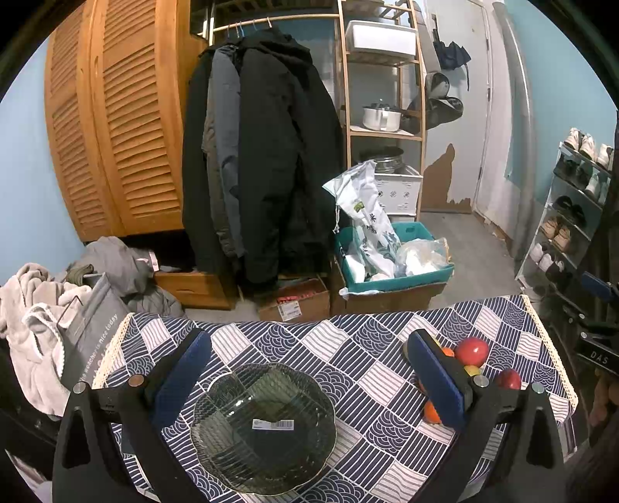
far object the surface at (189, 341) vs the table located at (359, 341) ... the table located at (359, 341)
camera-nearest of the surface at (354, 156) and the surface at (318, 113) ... the surface at (318, 113)
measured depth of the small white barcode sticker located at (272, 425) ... 13.3in
